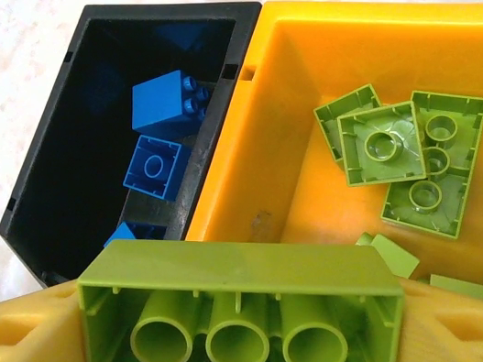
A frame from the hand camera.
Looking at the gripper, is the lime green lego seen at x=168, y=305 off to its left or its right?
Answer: left
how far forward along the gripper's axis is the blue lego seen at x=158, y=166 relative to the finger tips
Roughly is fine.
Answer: 12 centimeters
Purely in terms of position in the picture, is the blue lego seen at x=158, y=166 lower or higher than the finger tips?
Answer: higher
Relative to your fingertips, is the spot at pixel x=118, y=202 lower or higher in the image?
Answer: higher
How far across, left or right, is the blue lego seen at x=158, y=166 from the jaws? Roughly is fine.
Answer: left by 5 centimeters
